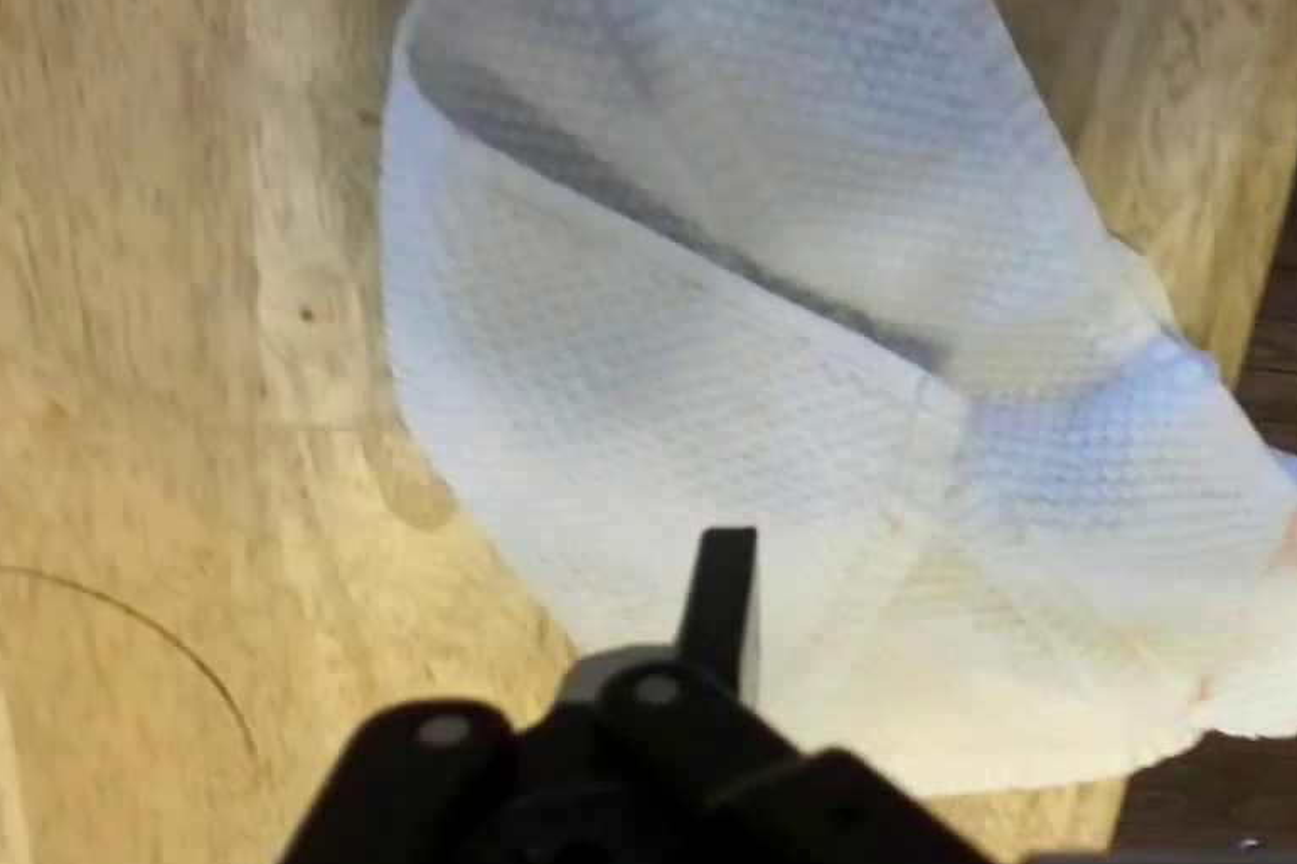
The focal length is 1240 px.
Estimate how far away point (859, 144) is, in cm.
27.2
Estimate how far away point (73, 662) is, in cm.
30.4
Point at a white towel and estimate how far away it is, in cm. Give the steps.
Position in the image: (691, 368)
Endpoints: (513, 568), (1097, 209)
Size in pixels = √((1097 − 513)² + (568 − 209)²) = 686 px
Actual size ≈ 15.7 cm
Distance from the camera = focal length × actual size ÷ size in pixels = 1240 × 15.7 ÷ 686 = 28.4 cm
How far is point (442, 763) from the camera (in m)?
0.104
